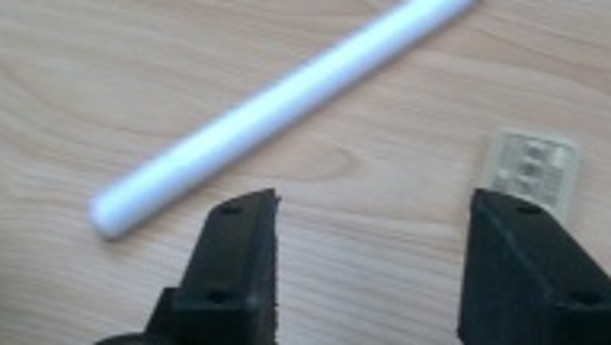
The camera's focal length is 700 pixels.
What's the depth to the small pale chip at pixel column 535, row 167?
It's 17.8 centimetres away.

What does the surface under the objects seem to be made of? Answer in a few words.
Wood or wood-look laminate

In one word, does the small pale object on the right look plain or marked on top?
Marked

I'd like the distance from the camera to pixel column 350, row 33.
23.3 centimetres, roughly.

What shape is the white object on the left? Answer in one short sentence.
It is a long, straight rod with a rounded end.

